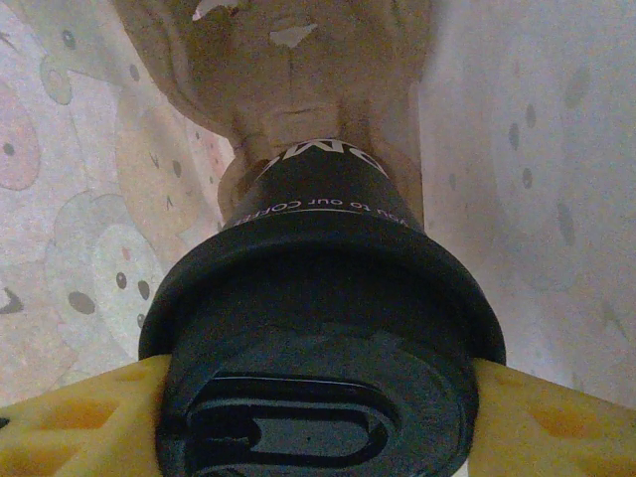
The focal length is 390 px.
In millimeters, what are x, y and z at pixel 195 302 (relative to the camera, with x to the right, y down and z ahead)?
(-25, 13, 80)

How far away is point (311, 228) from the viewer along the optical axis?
0.241 ft

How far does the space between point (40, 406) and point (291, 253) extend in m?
0.052

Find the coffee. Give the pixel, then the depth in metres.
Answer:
(318, 298), 0.068 metres

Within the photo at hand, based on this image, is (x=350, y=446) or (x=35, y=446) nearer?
(x=35, y=446)

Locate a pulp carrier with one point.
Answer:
[298, 89]

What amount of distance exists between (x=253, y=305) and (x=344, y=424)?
0.030 meters

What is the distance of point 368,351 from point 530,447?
30 mm

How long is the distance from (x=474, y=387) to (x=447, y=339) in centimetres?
1.2

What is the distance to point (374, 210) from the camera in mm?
91

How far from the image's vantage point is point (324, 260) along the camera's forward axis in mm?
74

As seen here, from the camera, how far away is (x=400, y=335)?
0.066 m

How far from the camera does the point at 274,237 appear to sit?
0.072 metres

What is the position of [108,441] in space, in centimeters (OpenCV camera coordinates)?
(-3.3, 3.2, 6.1)

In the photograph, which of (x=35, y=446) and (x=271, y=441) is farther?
(x=271, y=441)

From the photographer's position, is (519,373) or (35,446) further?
(519,373)

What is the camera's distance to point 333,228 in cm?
7.3

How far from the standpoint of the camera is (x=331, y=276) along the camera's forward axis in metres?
0.072

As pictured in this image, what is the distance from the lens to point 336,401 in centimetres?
7.0
